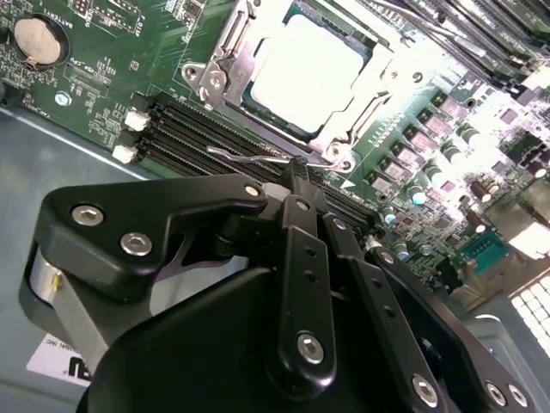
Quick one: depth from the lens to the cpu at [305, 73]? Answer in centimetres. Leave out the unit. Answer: 15.6
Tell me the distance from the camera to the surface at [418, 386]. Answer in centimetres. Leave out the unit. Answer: 6.4
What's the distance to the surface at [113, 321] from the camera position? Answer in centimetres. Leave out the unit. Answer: 6.6
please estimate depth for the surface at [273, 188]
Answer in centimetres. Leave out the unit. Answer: 13.1
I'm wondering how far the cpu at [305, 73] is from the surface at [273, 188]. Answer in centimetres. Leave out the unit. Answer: 6.2
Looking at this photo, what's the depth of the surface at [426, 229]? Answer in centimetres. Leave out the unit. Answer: 21.3
